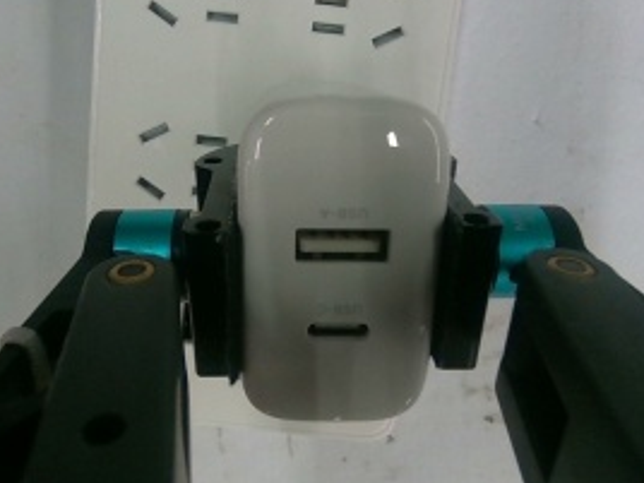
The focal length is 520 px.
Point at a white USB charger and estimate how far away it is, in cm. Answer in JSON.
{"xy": [340, 169], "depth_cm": 8.7}
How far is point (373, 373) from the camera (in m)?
0.10
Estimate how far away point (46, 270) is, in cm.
16.6
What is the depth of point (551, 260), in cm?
7.7
